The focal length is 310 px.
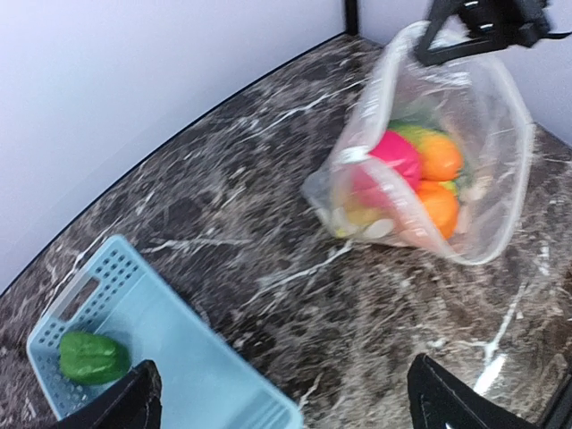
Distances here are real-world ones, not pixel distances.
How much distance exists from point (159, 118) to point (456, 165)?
1.623 feet

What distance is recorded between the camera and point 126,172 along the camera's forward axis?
541mm

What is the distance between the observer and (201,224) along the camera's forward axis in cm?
42.4

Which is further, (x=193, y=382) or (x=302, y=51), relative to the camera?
(x=302, y=51)

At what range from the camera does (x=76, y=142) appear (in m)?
0.436

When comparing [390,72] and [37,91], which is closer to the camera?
[390,72]

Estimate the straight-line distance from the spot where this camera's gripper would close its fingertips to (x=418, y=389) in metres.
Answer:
0.045

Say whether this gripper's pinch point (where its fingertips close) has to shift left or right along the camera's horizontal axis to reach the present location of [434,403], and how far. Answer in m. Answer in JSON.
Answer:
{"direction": "right", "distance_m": 0.044}

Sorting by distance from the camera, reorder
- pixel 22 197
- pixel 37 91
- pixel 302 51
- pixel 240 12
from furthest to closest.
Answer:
pixel 302 51
pixel 240 12
pixel 22 197
pixel 37 91

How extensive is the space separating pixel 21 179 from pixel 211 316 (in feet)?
1.322

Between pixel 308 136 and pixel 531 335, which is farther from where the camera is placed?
pixel 308 136

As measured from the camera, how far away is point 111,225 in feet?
1.501

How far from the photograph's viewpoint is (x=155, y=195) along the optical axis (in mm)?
472

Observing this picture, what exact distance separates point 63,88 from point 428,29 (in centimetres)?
49.1

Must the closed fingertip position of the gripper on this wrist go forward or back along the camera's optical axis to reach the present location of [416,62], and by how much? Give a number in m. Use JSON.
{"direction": "forward", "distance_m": 0.108}

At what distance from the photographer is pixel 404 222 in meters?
0.218

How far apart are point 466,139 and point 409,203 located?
14.8 cm

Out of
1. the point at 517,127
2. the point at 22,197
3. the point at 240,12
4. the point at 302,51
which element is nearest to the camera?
the point at 517,127

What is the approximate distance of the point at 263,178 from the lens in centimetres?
44.8

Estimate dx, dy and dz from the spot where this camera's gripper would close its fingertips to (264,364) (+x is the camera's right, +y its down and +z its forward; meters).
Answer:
(-0.018, 0.109, 0.218)

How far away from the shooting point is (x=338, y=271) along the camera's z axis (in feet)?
1.161

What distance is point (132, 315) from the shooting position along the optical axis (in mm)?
363

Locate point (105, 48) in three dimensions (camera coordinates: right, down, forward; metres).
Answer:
(-0.274, -0.263, 0.381)

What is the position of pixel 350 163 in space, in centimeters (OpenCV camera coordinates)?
(4.9, -3.5, 20.1)

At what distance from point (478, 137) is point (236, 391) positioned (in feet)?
1.207

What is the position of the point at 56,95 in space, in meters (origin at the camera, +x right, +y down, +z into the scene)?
(-0.348, -0.189, 0.368)

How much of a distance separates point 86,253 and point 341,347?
417mm
